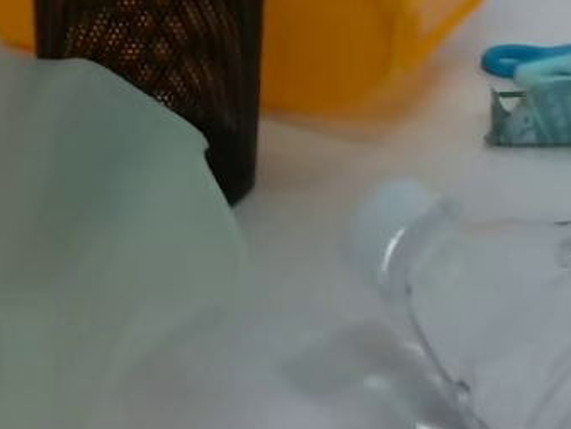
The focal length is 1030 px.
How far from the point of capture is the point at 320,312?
31.0 centimetres

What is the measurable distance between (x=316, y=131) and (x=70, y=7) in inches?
5.27

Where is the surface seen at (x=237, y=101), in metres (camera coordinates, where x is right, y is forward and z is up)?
(-0.016, 0.344, 0.038)

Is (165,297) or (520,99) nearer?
(165,297)

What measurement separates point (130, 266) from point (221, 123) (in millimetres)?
71

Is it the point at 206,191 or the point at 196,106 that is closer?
the point at 206,191

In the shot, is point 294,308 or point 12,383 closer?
point 12,383

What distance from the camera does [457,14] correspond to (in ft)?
1.51

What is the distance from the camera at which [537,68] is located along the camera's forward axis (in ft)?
1.56

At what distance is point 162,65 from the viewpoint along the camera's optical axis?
0.32 meters

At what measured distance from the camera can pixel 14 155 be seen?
12.49 inches

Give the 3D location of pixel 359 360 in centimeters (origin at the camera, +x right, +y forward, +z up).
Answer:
(2.0, 29.1, -4.0)

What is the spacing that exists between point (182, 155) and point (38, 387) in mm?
74

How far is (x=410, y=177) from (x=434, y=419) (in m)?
0.13

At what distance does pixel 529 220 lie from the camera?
0.36m

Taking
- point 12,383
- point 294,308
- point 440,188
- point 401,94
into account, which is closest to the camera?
point 12,383

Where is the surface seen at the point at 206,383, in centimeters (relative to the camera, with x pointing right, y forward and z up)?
(-2.1, 27.9, -4.5)

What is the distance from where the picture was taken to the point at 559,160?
40.5 cm

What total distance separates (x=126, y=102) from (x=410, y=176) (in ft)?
0.42

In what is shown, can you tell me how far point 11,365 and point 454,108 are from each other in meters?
0.24

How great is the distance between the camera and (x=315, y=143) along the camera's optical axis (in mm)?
410

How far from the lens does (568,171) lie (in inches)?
15.67

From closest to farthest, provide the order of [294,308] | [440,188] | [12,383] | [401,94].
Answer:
[12,383], [294,308], [440,188], [401,94]
